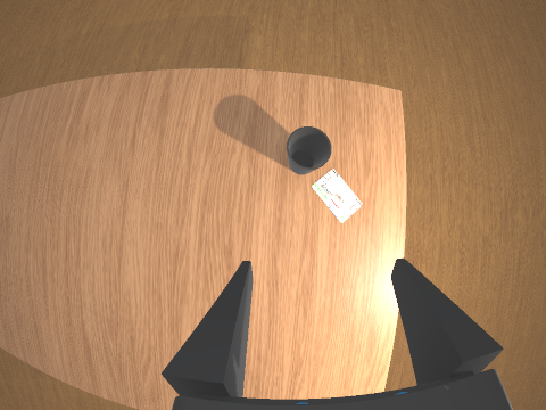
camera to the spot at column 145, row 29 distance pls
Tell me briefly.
Estimated at 132.2cm.
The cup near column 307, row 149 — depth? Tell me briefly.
Close to 46.2cm.
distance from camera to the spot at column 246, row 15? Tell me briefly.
134.2cm from the camera.
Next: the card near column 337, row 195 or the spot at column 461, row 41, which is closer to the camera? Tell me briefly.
Should be the card near column 337, row 195.
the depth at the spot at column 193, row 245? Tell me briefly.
Roughly 45.3cm.
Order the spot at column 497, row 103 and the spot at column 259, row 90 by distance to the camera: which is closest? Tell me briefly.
Closer: the spot at column 259, row 90
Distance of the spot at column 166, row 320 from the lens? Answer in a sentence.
That's 43.9cm.
